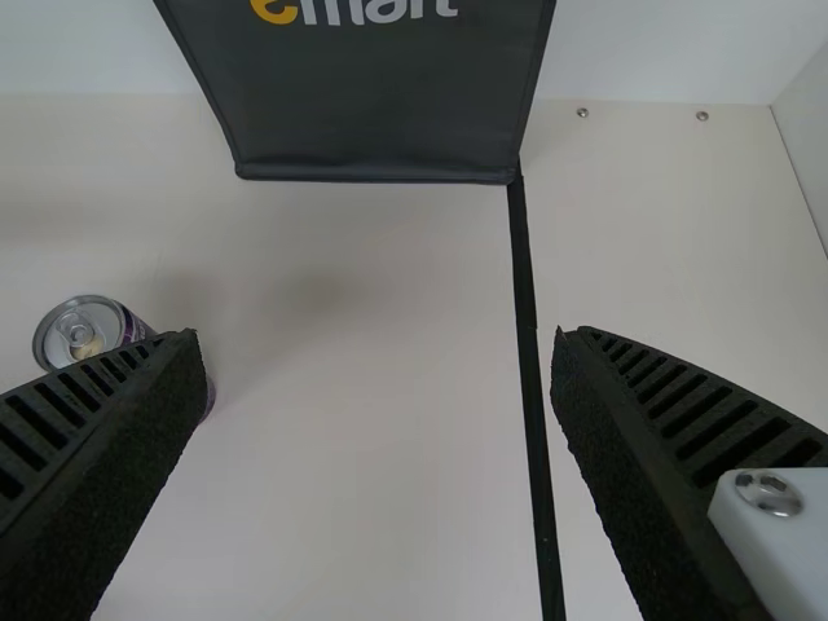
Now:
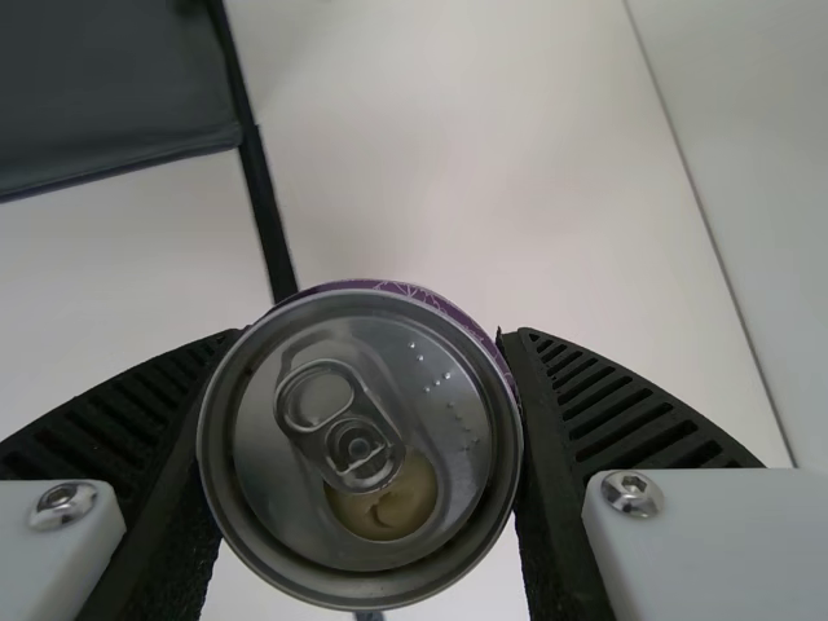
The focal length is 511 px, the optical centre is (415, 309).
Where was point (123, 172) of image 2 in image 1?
[432, 182]
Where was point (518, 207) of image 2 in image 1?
[697, 264]
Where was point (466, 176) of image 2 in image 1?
[661, 236]
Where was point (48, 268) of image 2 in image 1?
[371, 225]
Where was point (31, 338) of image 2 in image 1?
[351, 262]
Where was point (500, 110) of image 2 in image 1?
[690, 202]
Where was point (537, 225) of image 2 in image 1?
[710, 279]
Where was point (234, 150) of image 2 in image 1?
[505, 186]
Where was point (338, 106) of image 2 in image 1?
[578, 176]
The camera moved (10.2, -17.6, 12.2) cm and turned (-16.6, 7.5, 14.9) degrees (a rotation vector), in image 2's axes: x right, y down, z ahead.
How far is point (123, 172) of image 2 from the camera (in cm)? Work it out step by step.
In image 1: (432, 182)
Lens distortion: small
Corrected for the turn = (432, 182) rotated by (16.6, -7.5, -14.9) degrees = (304, 16)
Parallax in x = 304 - 123 = 181 px
Pixels from centre = 304 - 415 = -111 px
Depth = (focal length * move right - pixels from centre * move ahead) / parallax = (511 * 10.2 - (-111) * 12.2) / 181 = (5212.2 - (-1354.2)) / 181 = 6566.4 / 181 = 36.3 cm
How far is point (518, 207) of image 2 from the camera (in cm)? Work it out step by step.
In image 1: (697, 264)
Lens distortion: small
Corrected for the turn = (697, 264) rotated by (16.6, -7.5, -14.9) degrees = (595, 49)
Parallax in y = 49 - 207 = -158 px
Pixels from centre = 49 - 309 = -260 px
Depth = (focal length * move down - pixels from centre * move ahead) / parallax = (511 * (-17.6) - (-260) * 12.2) / (-158) = (-8993.6 - (-3172)) / (-158) = -5821.6 / (-158) = 36.8 cm
